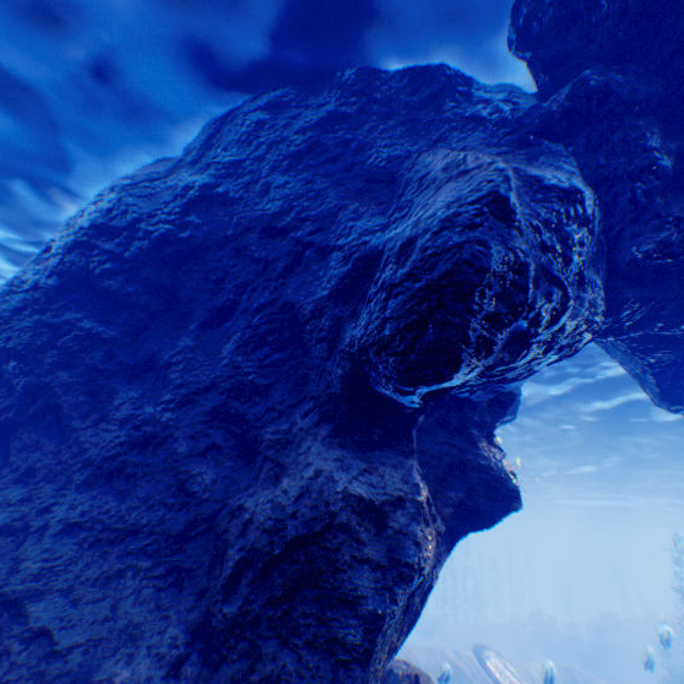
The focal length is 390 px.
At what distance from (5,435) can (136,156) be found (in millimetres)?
5100

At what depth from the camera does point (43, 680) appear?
12.1 ft

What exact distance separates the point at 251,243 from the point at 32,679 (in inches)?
202

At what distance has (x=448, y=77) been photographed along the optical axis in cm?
540

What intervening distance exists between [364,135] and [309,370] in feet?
11.0

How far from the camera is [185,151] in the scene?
6.47 m

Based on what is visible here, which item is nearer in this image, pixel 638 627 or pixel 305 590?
pixel 305 590

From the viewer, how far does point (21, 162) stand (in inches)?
311

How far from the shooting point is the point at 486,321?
3.19m

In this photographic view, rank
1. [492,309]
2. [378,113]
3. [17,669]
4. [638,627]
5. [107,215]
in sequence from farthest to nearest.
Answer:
[638,627], [107,215], [378,113], [17,669], [492,309]

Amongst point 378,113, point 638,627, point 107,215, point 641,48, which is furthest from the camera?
point 638,627

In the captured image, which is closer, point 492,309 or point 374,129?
point 492,309

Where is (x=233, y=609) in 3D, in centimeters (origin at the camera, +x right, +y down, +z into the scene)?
(-95, 237, 342)

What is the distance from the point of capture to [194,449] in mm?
4759

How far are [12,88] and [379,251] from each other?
672 cm

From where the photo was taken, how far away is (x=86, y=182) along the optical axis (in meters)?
8.12

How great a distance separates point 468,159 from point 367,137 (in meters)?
2.06

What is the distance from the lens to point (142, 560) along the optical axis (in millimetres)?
4248

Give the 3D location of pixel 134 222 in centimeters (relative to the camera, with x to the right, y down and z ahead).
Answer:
(-288, -166, 567)

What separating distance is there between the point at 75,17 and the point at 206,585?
7300mm

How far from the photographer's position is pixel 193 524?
432 centimetres

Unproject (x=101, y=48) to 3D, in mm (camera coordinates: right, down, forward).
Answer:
(-3387, -4136, 5864)

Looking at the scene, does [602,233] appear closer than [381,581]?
No
